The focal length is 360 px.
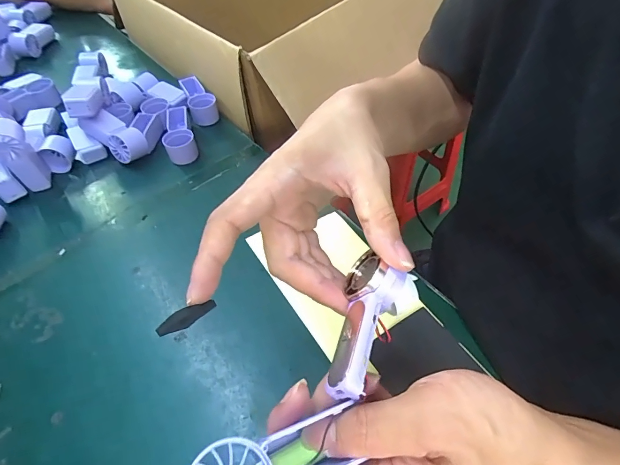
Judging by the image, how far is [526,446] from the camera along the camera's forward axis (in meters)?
0.17

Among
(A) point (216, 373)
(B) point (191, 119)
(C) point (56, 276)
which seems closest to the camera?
(A) point (216, 373)

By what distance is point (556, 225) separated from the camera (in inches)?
10.49

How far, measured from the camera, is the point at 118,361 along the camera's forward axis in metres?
0.33

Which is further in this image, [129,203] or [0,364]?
[129,203]

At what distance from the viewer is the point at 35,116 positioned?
56.0 cm

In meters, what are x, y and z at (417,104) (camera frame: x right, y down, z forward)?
(0.097, -0.116, 0.331)

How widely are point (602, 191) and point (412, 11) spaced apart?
51.0 centimetres

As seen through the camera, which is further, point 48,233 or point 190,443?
point 48,233

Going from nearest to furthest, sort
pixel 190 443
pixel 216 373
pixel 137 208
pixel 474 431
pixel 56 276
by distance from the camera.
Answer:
pixel 474 431 → pixel 190 443 → pixel 216 373 → pixel 56 276 → pixel 137 208

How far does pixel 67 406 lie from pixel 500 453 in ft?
1.07

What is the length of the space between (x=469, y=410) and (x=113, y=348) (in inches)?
12.30

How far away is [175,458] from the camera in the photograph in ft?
0.93

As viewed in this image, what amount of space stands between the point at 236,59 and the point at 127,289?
1.002 feet

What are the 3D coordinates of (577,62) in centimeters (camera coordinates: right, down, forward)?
(15.4, -9.8, 20.9)

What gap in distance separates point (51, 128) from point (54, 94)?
0.438 ft

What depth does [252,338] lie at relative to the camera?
34.4cm

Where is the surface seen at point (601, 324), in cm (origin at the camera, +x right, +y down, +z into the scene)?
(20.2, 6.4, 25.3)

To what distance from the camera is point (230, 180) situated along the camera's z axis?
1.559ft

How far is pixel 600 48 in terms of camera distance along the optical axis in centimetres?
19.5

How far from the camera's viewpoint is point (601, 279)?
0.25 meters

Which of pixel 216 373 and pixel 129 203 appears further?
pixel 129 203

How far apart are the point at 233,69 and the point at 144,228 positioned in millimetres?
233
